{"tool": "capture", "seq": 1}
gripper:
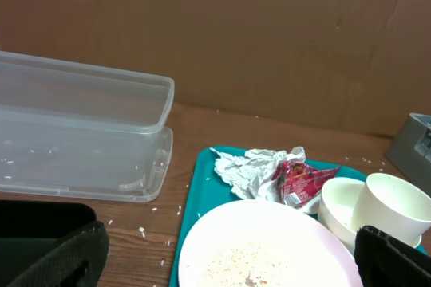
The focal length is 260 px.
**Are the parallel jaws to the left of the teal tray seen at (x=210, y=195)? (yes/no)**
No

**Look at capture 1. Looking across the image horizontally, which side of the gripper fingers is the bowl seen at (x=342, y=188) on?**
Right

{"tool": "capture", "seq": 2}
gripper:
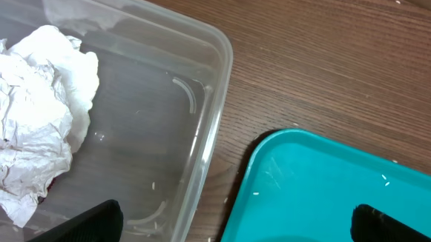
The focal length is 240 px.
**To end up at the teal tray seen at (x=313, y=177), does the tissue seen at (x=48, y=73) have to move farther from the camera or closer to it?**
Farther

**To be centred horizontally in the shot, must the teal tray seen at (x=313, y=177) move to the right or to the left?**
Left

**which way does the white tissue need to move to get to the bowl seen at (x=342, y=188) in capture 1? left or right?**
Right

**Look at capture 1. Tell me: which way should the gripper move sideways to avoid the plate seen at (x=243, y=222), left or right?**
Left

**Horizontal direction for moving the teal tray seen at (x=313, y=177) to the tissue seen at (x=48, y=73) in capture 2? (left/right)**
Left

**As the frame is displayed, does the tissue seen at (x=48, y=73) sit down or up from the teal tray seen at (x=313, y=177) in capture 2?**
Up

